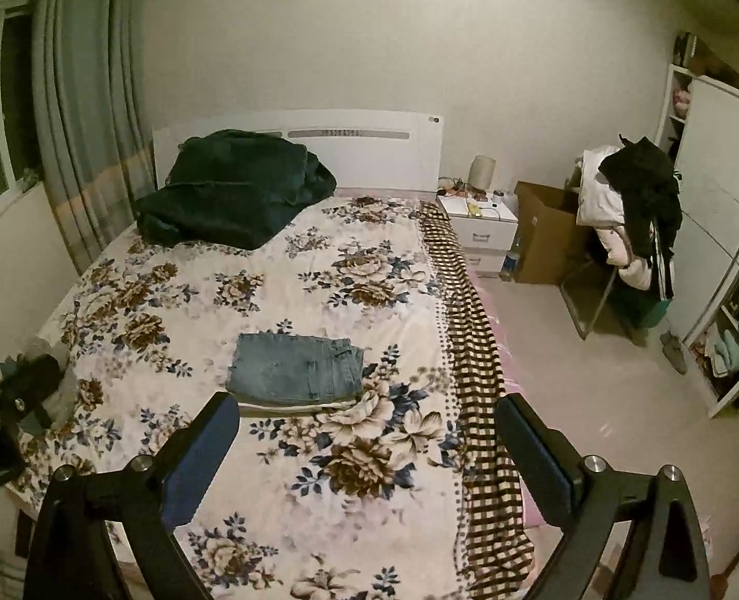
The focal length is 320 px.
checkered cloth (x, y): [478, 367]
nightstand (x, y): [481, 228]
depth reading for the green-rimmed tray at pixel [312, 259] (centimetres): green-rimmed tray not found
